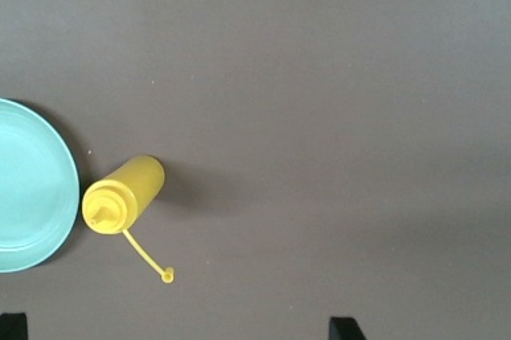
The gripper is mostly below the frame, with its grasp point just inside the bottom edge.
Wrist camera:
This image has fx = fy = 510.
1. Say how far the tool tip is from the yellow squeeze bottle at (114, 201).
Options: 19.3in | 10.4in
10.4in
